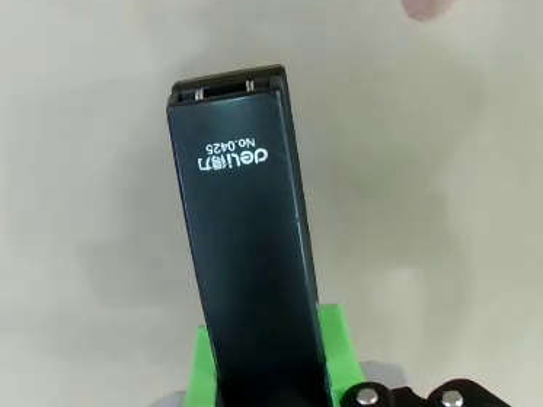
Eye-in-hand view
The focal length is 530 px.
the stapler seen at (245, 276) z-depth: 12.2 cm
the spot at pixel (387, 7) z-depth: 16.6 cm
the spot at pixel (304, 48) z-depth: 17.1 cm
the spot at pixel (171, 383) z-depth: 22.1 cm
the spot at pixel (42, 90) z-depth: 17.3 cm
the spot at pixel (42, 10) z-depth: 16.3 cm
